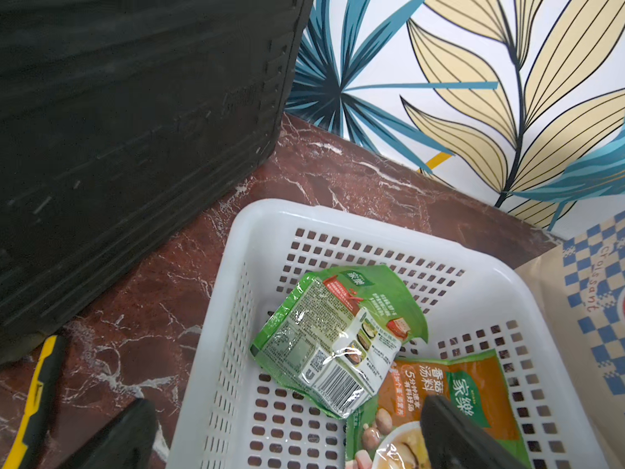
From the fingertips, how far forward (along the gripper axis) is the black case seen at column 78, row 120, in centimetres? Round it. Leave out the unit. 9
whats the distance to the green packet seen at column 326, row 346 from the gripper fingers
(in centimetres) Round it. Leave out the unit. 16
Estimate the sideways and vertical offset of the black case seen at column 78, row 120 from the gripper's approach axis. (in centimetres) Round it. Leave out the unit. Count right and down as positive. (-11, -8)
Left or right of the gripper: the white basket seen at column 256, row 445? left
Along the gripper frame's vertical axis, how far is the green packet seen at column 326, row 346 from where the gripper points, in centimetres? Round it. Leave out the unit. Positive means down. 9
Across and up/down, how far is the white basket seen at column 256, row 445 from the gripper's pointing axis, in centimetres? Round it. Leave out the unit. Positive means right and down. (-3, 14)
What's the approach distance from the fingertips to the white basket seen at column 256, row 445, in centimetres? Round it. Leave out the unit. 7
